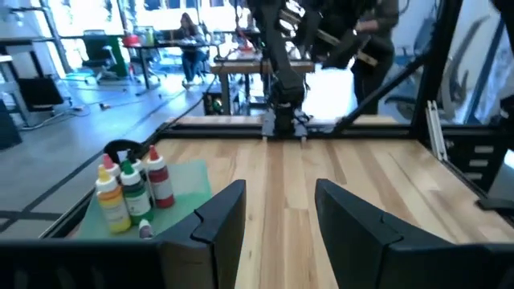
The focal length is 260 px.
Tell me the gap between the fingertips and the green tray @ (188, 173). I need it in mm. -> Around 408 mm
